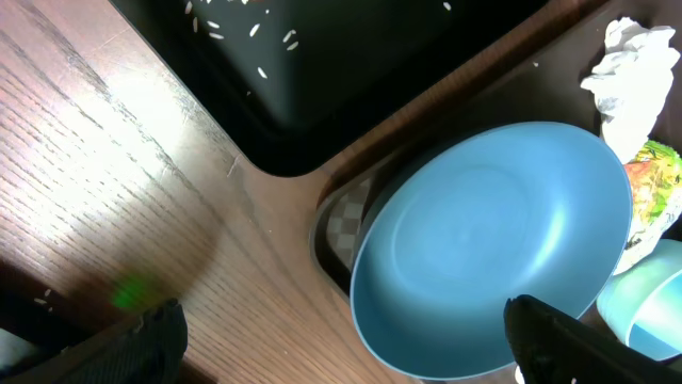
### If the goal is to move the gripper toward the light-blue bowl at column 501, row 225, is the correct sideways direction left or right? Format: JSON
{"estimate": "right"}

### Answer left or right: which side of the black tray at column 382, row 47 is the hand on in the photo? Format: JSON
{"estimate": "left"}

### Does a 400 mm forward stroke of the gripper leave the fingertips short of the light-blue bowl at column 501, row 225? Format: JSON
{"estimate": false}

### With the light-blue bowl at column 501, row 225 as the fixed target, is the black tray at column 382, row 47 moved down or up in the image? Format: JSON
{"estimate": "down"}

